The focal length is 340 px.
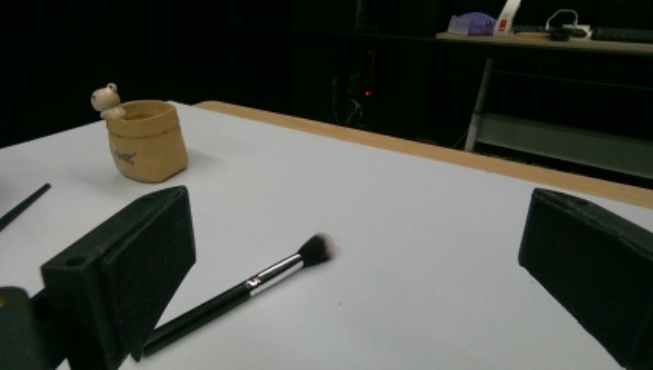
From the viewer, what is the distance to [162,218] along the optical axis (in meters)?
0.075

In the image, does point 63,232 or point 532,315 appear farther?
point 63,232

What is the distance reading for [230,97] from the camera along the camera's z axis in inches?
53.63

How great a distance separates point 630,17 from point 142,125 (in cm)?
175.6

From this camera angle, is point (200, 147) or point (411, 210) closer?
point (411, 210)

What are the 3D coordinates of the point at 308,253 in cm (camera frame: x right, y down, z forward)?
(-1.3, 5.2, 25.5)

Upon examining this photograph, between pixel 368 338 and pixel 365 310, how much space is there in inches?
0.84

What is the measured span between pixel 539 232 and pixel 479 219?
0.828 ft

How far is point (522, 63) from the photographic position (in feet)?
4.690

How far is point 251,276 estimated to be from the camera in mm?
239

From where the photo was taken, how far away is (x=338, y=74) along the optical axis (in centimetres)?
173.3

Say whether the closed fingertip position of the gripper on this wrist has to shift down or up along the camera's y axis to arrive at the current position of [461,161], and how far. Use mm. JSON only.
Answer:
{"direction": "up", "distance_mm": 39}

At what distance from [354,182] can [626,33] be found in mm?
1175

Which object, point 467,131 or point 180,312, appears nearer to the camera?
point 180,312

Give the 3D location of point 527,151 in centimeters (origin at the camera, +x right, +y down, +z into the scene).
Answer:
(91.8, -15.0, 151.5)

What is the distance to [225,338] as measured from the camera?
0.210 meters

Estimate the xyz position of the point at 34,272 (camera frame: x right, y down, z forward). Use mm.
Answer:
(-229, 69, 262)

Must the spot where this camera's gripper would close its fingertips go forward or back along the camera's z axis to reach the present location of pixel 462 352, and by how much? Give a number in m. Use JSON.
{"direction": "forward", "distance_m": 0.087}

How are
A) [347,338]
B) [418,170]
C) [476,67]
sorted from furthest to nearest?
1. [476,67]
2. [418,170]
3. [347,338]

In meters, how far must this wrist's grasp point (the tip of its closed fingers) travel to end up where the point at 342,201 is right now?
0.236

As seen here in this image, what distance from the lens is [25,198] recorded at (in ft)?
1.171

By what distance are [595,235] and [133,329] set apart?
95mm

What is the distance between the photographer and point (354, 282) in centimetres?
24.9

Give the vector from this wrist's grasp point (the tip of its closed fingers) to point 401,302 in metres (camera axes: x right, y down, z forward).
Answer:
(0.043, 0.075, 0.119)

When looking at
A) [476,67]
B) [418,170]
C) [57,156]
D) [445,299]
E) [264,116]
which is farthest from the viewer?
[476,67]

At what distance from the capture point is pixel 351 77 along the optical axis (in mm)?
2000

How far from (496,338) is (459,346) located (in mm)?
25
